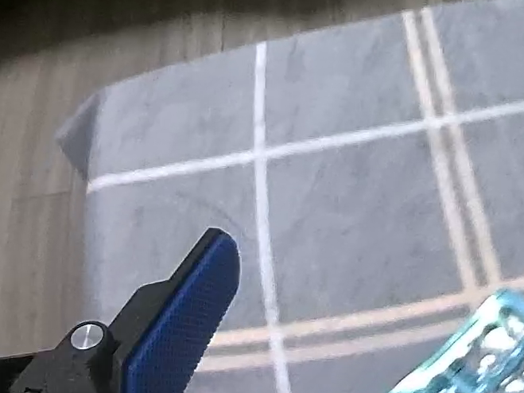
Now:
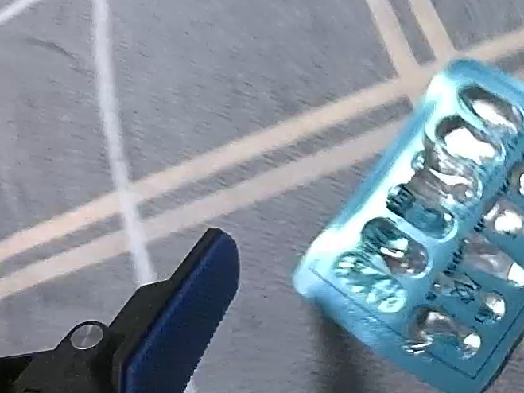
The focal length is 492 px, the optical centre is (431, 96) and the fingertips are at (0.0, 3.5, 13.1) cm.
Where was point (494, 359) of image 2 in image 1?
out of view
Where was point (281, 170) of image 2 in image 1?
[383, 336]
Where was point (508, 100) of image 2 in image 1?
out of view
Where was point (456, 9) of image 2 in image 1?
[507, 252]
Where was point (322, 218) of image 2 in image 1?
[406, 369]
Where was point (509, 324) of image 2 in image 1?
out of view
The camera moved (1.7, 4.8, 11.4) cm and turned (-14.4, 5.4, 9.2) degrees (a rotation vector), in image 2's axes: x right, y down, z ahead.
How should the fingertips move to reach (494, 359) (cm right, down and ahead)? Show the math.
In image 1: out of view, so can't triangulate
Estimated depth ≈ 13.7 cm
Right of the camera ≈ 2.0 cm
Down from the camera ≈ 8.2 cm
Offset = (right, down, depth) − fingertips = (2.0, 8.2, 13.7) − (0.0, 3.5, 13.1) = (2.0, 4.7, 0.6) cm
Between the fingers? no
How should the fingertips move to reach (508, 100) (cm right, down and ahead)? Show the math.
In image 1: out of view, so can't triangulate
Estimated depth ≈ 16.4 cm
Right of the camera = (x − centre x) × depth ÷ focal length = (508 − 431) × 16.4 ÷ 492 = 2.6 cm
Down from the camera = (y − centre y) × depth ÷ focal length = (100 − 96) × 16.4 ÷ 492 = 0.1 cm
Offset = (right, down, depth) − fingertips = (2.6, 0.1, 16.4) − (0.0, 3.5, 13.1) = (2.6, -3.4, 3.3) cm
Between the fingers? no
